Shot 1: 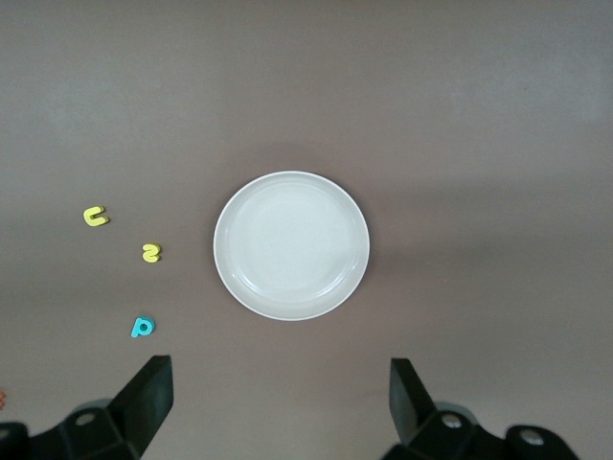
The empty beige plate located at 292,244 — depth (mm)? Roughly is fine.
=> 491
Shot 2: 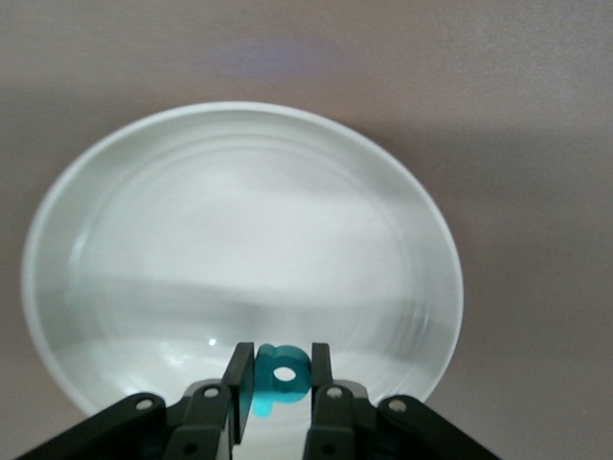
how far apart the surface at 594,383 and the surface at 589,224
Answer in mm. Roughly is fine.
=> 104
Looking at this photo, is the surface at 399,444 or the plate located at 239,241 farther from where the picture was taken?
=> plate located at 239,241
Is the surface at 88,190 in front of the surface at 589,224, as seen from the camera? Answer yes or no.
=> Yes
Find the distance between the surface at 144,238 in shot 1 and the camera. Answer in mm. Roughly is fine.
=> 485
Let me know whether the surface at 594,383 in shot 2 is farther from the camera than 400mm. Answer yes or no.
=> No
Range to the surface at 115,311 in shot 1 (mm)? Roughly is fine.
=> 509
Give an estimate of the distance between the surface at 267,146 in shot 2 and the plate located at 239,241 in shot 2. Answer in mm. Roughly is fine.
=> 48
